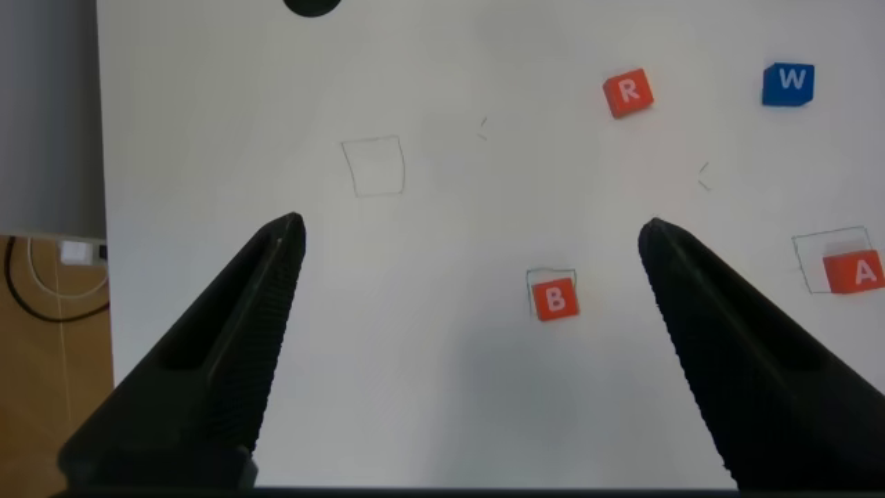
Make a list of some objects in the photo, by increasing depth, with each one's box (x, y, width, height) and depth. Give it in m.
red letter block: [823, 250, 62, 43], 0.338 m
blue letter block: [762, 62, 52, 45], 0.347 m
red letter block: [532, 278, 47, 43], 0.349 m
red letter block: [603, 69, 51, 50], 0.351 m
white cable connector: [61, 241, 34, 25], 0.982 m

